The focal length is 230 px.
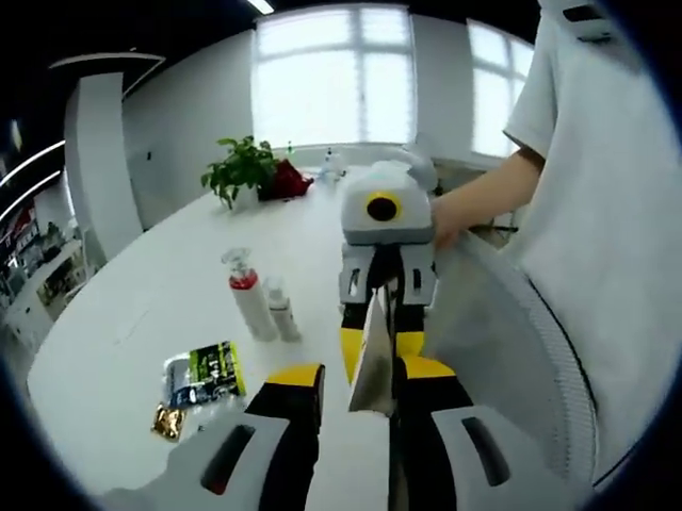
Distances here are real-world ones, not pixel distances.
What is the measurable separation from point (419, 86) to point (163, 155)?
335.9 cm

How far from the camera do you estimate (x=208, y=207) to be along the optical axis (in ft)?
3.543

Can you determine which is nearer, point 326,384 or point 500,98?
point 326,384

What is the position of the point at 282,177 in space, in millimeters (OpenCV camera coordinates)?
(-305, -381, 1029)

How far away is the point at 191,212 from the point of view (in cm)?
104.1

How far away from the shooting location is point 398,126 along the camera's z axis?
211.3 cm

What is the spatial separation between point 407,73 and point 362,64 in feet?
1.611

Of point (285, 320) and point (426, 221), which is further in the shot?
point (285, 320)

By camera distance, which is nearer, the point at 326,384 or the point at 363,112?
the point at 326,384

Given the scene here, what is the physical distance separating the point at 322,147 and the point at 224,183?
5.271ft

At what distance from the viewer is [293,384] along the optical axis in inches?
3.31

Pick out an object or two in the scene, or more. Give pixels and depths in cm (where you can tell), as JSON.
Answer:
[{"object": "small white bottle", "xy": [282, 311], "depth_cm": 31.8}, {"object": "gold packet", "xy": [165, 422]}, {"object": "red-collared pump bottle", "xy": [247, 296], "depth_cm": 30.2}, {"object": "green-black sachet", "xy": [205, 375], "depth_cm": 28.0}]

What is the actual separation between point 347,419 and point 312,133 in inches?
98.81

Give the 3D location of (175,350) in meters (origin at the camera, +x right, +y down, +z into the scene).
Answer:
(-0.328, 0.184, 0.314)

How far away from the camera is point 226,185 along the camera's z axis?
88.9 centimetres

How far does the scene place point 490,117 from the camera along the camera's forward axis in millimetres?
1827

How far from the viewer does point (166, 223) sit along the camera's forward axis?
0.936 meters

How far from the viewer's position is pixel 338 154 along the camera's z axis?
1.549m
